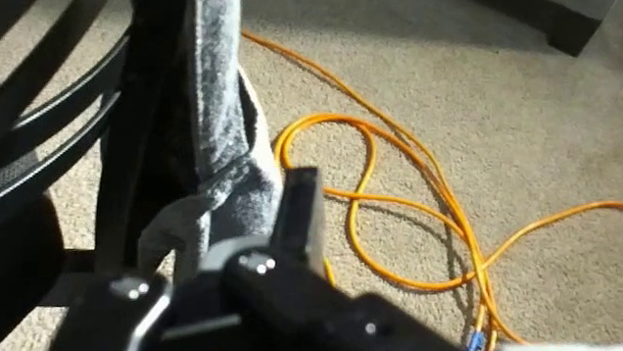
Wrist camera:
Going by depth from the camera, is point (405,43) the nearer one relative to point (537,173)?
no

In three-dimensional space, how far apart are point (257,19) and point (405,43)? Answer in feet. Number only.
1.0

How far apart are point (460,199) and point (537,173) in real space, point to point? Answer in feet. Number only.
0.5

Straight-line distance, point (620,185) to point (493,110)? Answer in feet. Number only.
0.9

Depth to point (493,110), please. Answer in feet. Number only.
4.3

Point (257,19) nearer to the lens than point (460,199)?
no

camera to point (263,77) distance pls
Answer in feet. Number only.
4.2

